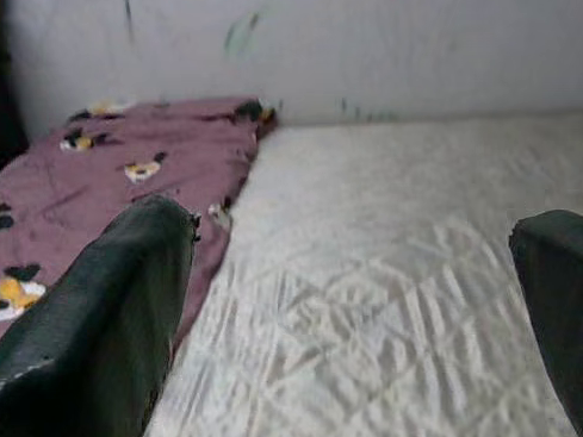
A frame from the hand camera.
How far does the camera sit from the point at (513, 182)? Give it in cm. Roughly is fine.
95 cm
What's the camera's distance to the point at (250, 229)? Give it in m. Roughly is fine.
0.88 m
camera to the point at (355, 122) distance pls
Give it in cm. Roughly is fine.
138 cm
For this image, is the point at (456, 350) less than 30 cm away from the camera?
no
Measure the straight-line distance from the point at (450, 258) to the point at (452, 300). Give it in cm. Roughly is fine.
10 cm
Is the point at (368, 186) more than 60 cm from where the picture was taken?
yes
